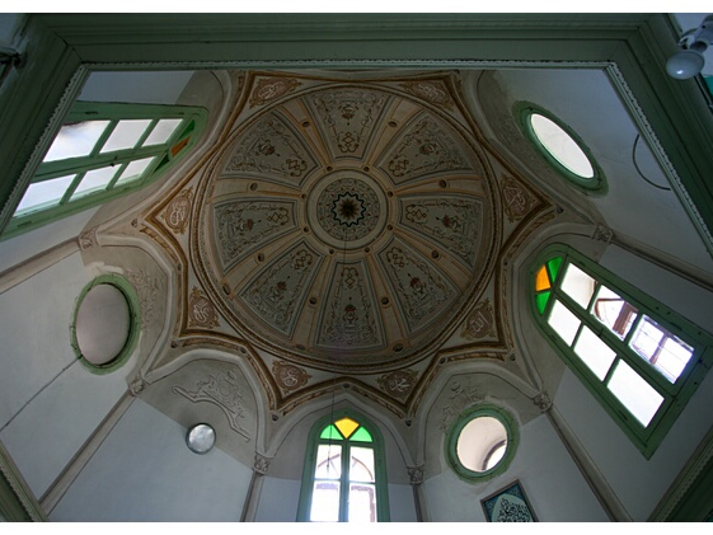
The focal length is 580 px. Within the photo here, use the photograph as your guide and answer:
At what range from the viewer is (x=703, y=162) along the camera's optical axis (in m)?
4.36

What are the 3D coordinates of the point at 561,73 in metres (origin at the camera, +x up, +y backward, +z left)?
(1.98, -5.95, -2.08)

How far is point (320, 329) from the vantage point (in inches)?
487

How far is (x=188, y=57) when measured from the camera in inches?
175

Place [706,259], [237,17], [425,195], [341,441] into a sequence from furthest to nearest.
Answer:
[425,195] → [341,441] → [706,259] → [237,17]

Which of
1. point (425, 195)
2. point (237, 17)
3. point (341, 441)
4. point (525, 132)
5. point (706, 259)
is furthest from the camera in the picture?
point (425, 195)

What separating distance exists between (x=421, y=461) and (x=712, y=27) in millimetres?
7807

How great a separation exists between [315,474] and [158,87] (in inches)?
260

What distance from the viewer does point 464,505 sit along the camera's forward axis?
8.68m

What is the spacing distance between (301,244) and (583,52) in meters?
9.01

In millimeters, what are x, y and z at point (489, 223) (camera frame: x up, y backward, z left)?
(830, -10912, -2487)

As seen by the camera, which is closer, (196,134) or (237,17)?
(237,17)

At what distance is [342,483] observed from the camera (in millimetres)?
9498

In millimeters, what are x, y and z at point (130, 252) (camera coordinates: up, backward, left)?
(233, -8873, 3463)

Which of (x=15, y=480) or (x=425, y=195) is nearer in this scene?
(x=15, y=480)

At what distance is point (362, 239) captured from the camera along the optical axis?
12910mm

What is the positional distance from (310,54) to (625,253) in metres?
4.93

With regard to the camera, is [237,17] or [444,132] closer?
[237,17]

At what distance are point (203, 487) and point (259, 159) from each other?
6189 millimetres

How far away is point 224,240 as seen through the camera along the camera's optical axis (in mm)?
11557

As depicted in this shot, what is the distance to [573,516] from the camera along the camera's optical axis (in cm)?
734

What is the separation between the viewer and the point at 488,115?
8.53 metres

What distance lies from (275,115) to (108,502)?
7054mm
